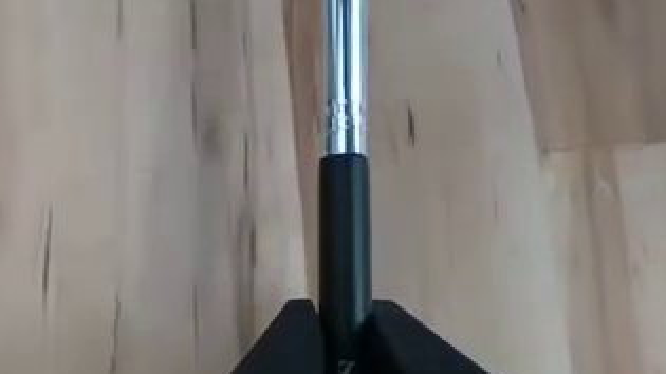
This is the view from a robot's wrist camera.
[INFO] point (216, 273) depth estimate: 119 millimetres
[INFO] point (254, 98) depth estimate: 128 millimetres
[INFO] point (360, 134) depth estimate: 104 millimetres
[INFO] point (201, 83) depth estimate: 128 millimetres
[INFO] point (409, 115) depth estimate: 129 millimetres
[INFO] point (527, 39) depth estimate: 135 millimetres
